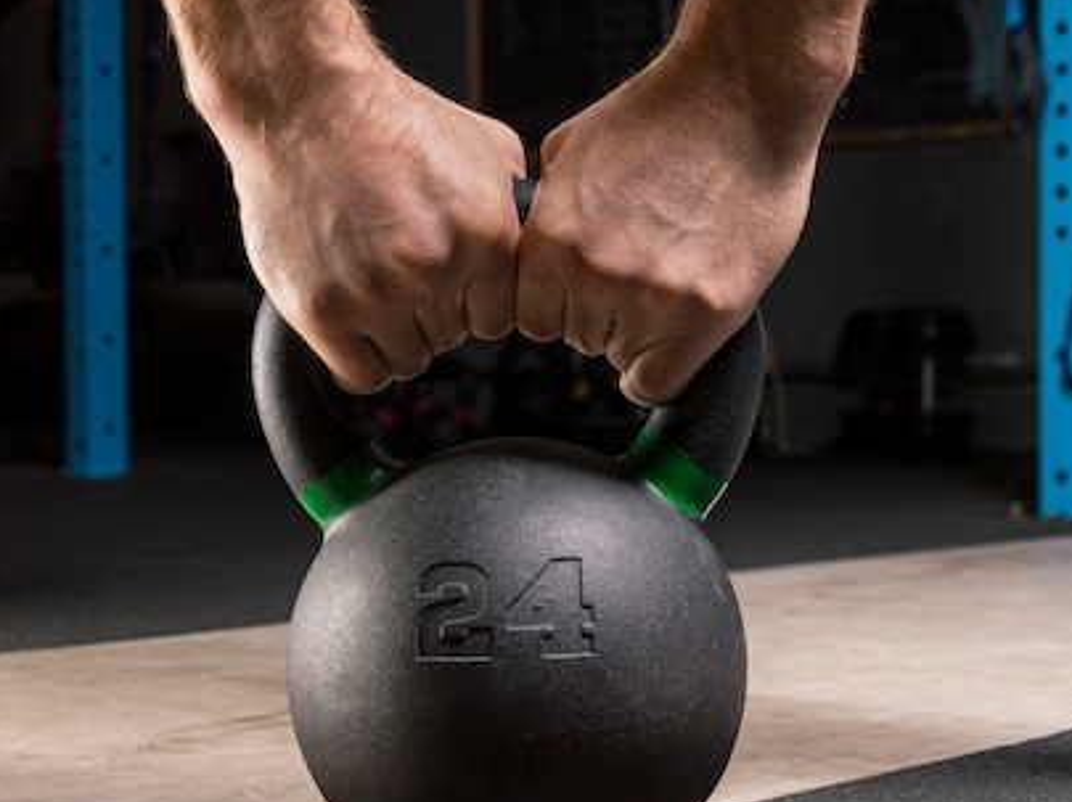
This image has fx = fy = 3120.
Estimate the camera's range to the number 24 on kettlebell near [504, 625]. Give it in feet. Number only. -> 3.9
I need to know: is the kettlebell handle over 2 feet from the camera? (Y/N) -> Y
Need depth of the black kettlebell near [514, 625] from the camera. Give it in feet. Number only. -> 3.9
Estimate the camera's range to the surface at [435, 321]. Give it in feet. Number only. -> 4.0
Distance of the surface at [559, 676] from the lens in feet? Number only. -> 3.9
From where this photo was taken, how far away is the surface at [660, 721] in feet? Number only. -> 4.0
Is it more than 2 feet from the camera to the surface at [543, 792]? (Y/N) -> Y
